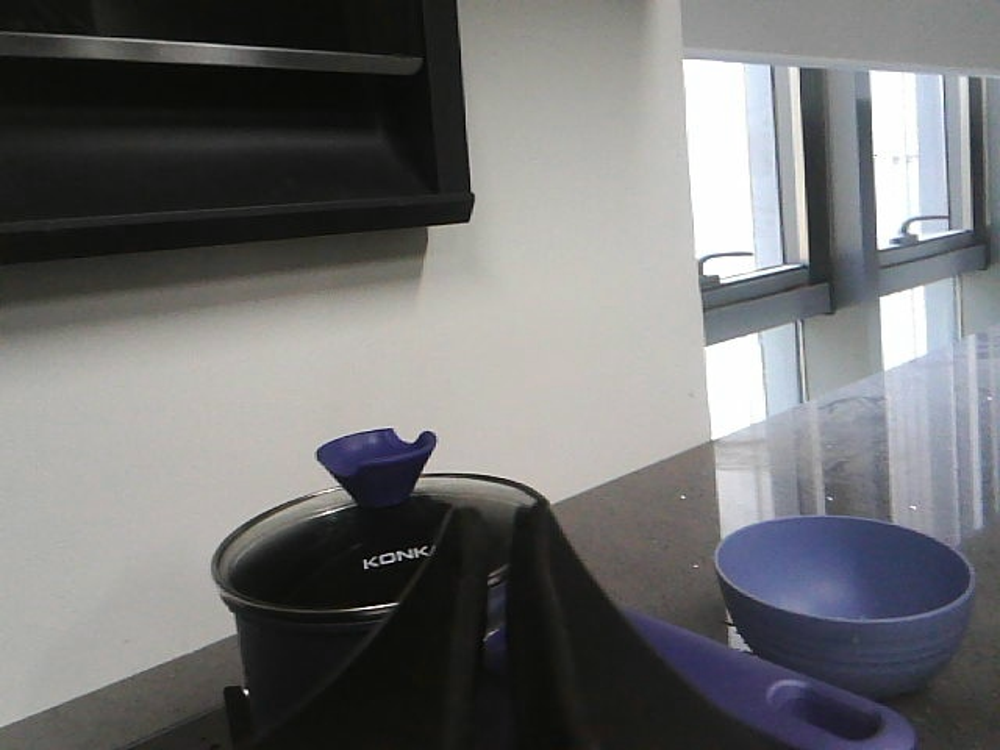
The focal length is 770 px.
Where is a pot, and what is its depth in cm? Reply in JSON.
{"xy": [338, 619], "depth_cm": 31.7}
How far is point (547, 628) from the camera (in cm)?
7.9
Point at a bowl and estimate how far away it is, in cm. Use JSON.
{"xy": [844, 600], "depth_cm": 52.2}
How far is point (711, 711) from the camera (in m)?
0.07
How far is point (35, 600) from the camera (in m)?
0.53
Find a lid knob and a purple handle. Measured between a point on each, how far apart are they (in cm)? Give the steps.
Lid knob: pixel (377, 464), depth: about 38.0 cm
Purple handle: pixel (766, 699), depth: about 21.2 cm
Offset in the image plane: about 13.8 cm
Depth offset = 38.0 - 21.2 = 16.8 cm
Distance = sqrt(offset in the image plane^2 + depth offset^2) = sqrt(13.8^2 + 16.8^2) = 21.7 cm
